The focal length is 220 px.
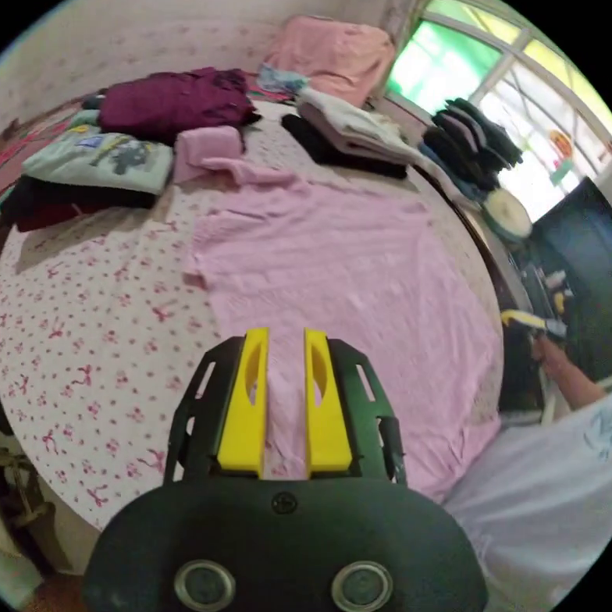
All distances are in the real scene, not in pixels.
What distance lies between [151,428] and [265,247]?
0.27 m

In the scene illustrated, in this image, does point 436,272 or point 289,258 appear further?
point 436,272

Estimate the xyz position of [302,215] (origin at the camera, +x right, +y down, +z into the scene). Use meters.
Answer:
(-0.004, -0.151, 0.355)

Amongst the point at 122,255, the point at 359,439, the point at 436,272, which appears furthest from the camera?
the point at 436,272

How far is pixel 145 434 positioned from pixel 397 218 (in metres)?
0.59

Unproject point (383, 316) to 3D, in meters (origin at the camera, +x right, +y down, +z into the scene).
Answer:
(0.115, 0.014, 0.315)

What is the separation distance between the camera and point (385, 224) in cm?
44.4

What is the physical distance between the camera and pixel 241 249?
0.29 m

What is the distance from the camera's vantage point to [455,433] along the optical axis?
28.0 centimetres

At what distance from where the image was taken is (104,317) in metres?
0.19

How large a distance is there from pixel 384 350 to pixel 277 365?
150mm

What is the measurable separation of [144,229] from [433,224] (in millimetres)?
673

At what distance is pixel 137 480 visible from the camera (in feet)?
0.42

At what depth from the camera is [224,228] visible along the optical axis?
0.973ft

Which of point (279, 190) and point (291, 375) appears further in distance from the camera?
point (279, 190)

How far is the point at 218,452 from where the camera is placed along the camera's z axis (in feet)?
0.18

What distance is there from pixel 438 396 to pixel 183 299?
15.38 inches

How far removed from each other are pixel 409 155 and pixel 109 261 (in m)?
0.73

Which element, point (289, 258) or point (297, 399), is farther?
point (289, 258)

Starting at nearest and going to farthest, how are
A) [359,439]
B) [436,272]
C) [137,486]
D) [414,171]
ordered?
[359,439]
[137,486]
[436,272]
[414,171]

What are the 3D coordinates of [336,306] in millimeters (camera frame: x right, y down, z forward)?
(41, 0, 294)

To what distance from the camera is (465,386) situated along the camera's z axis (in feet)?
1.09

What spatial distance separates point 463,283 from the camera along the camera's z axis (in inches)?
18.56
